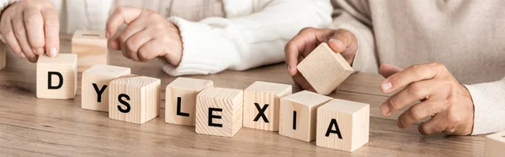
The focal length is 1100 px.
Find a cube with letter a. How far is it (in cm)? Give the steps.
Location: (342, 125)
Edge pixels: (316, 133), (369, 117)
Span in the image = √((369 - 316)² + (133 - 117)²) = 55 px
Actual span ≈ 6.0 cm
Depth = focal length · actual span / span in the image = 1100 · 6.0 / 55 = 120.0 cm
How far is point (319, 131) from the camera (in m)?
1.185
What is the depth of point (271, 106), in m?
1.241
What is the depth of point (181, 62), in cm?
149.4
